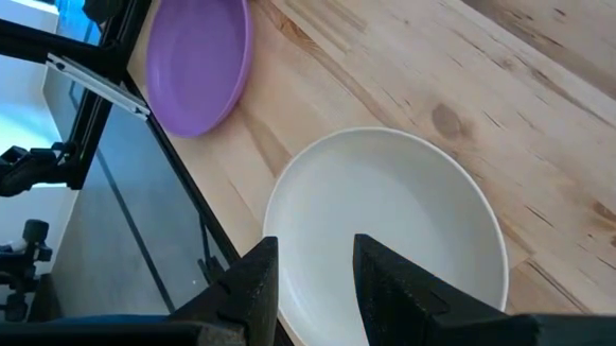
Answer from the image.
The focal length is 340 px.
* **the purple plate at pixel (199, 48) left-right relation to gripper:** left
* **Up or down in image to aim the gripper at the purple plate:** up
